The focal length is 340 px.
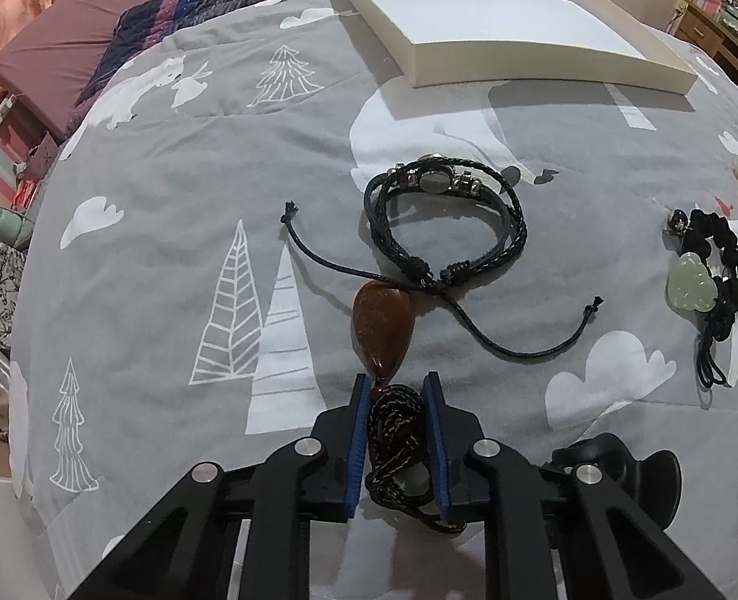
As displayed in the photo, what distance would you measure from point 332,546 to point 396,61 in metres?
0.281

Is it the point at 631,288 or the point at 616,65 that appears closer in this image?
the point at 631,288

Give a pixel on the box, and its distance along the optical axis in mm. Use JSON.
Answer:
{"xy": [533, 70], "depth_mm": 176}

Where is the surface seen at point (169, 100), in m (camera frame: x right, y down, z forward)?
(-0.174, -0.168, 0.214)

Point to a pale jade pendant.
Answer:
[691, 286]

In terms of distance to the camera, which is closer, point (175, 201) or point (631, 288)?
point (631, 288)

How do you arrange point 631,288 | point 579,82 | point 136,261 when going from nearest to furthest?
1. point 631,288
2. point 136,261
3. point 579,82

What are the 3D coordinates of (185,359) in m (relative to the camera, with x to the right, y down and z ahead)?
(-0.084, 0.027, 0.137)

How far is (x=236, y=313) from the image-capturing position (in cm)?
14.2

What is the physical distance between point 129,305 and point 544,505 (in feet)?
0.643

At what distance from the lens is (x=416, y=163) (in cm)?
14.4

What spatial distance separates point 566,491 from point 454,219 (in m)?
0.122

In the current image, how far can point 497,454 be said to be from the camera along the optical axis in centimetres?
7.3

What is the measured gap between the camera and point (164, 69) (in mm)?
242

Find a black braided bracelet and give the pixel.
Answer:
(444, 225)

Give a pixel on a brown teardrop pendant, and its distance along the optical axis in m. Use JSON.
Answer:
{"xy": [384, 329], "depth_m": 0.128}

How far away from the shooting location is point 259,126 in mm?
184

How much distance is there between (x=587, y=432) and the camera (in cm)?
11.2

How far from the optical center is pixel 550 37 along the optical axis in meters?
0.212

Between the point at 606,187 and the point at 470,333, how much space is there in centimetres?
12.4

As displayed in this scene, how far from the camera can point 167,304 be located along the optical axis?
147 mm
